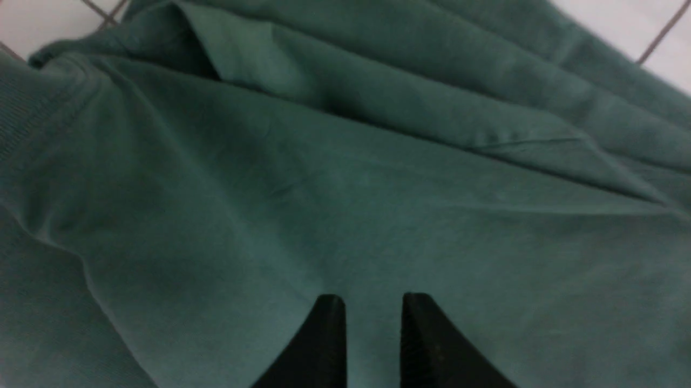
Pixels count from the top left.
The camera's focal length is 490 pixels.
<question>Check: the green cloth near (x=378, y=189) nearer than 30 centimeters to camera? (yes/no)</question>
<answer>yes</answer>
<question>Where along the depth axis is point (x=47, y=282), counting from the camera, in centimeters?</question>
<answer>Relative to the camera, point (x=47, y=282) sits at a depth of 19.0 centimeters.</answer>
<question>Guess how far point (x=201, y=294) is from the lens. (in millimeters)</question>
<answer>The camera is separated from point (x=201, y=294) by 181 millimeters.</answer>
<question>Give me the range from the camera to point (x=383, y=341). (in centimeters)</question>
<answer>Point (x=383, y=341) lies at roughly 18.3 centimeters from the camera.</answer>
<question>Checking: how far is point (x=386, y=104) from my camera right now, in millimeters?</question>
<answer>The range from the camera to point (x=386, y=104) is 187 millimeters.</answer>
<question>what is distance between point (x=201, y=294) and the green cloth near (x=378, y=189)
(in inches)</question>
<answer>Going straight from point (x=201, y=294) to the green cloth near (x=378, y=189) covers 3.0 inches.</answer>
